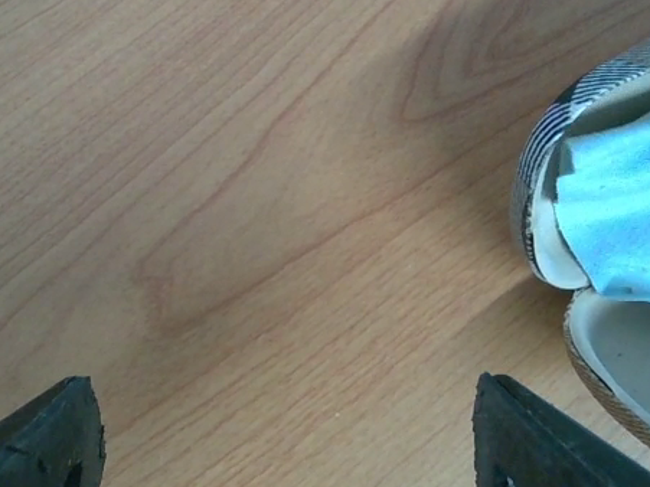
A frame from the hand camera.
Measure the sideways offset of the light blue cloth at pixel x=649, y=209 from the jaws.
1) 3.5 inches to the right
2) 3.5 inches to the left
1
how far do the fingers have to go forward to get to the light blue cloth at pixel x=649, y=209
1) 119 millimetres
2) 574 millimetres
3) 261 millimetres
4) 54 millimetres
4
